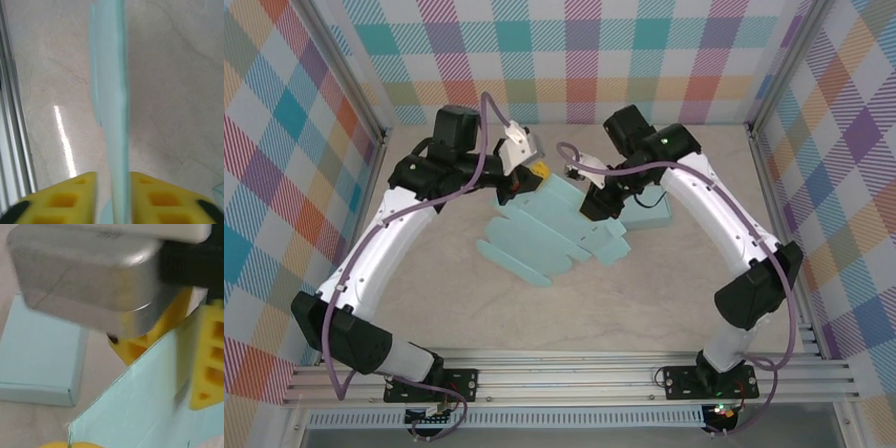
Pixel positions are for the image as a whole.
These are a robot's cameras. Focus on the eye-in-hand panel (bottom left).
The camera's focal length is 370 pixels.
> For the log: distance between the thin sheet at (147, 408) and the folded box at (40, 352), in m? A rough figure will do.
0.33 m
> Checking: how far is the thin sheet at (147, 408) from my camera right now, in m? A rough figure will do.
0.15 m
> How far from the camera would you say the folded box at (40, 352) is, in m? A rough figure will do.
0.46 m
> Report the depth value at the spot at pixel (217, 388). Answer in m. A rough figure will do.
0.17 m
> I want to know how far the spot at pixel (129, 438) is from the camera. Answer in m. A rough figure will do.
0.14 m
> Find the distance between the spot at pixel (129, 438) and the spot at pixel (217, 388). Answer in m. A rough figure will do.
0.05 m
> Estimate the depth separation of the spot at pixel (104, 365) relative to the spot at pixel (200, 345). Answer in m. A rough figure will do.
0.34 m
